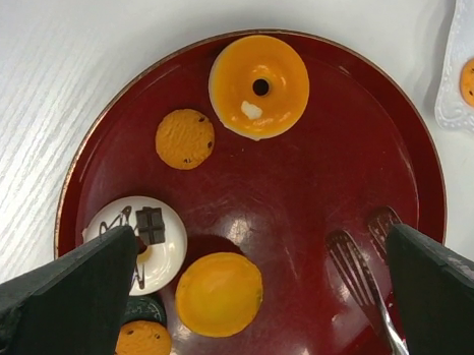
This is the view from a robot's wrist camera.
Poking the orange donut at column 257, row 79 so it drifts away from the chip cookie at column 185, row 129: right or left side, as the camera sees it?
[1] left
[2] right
1

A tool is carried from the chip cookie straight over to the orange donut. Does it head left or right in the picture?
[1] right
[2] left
1

